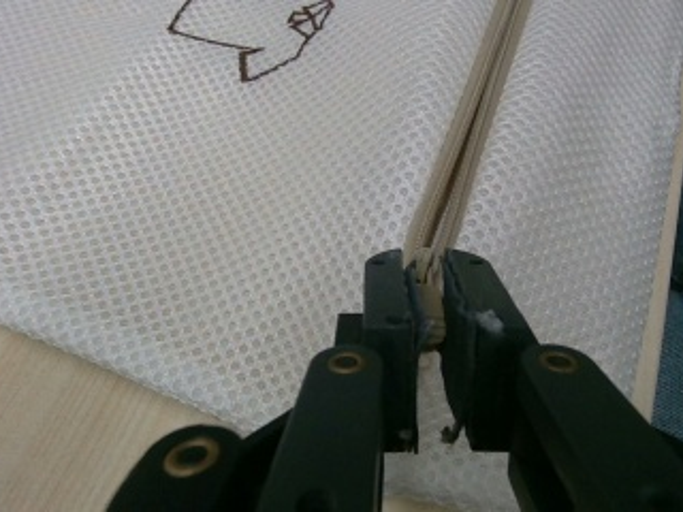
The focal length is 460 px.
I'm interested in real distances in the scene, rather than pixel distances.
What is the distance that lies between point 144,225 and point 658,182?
0.187m

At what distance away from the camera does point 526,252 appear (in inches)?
5.74

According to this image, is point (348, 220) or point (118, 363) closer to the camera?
point (118, 363)

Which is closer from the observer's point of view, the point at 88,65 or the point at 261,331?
the point at 261,331

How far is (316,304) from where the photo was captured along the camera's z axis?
143 mm

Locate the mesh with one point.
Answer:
(148, 193)

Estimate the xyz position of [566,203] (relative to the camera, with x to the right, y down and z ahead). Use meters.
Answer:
(0.080, -0.018, 0.156)

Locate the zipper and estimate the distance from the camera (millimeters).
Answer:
(468,137), 166 millimeters

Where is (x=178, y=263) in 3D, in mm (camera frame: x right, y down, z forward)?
(-53, 2, 158)

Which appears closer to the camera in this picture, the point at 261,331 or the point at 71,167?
the point at 261,331

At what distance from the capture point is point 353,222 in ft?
0.531

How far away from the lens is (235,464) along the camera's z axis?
0.195 feet

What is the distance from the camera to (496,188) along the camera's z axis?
0.514ft

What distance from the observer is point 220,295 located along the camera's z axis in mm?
150

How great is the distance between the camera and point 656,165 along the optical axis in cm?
16.4

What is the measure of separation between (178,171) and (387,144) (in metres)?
0.078

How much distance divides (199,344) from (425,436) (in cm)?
6.8

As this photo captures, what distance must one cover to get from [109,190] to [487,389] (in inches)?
5.93

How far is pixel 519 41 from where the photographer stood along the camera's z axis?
0.182 m
